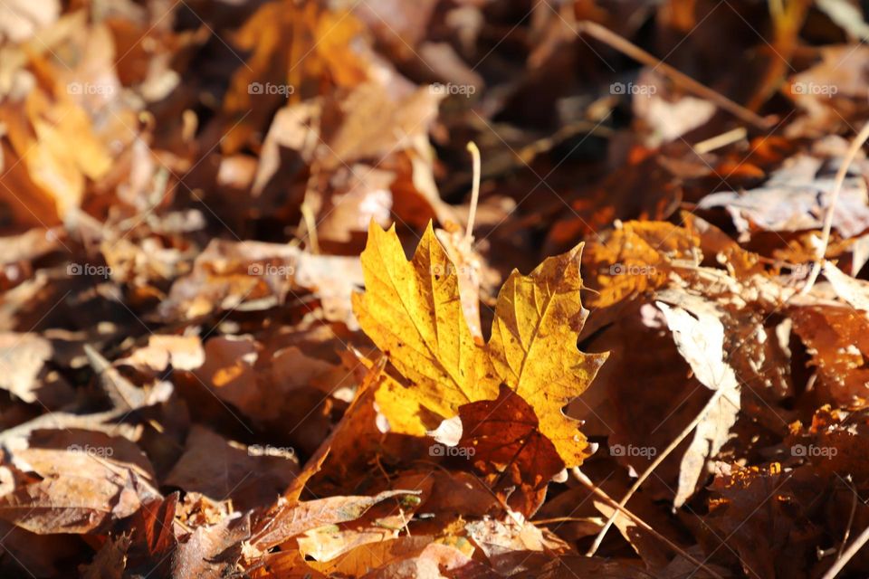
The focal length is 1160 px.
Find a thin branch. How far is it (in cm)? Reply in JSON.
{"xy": [473, 191], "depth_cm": 43.9}
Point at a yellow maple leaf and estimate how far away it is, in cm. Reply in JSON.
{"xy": [451, 346], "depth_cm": 37.7}
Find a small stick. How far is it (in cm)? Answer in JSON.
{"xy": [673, 74], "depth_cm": 57.3}
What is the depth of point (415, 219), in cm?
52.6
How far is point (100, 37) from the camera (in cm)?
62.8
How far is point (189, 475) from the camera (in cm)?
40.5
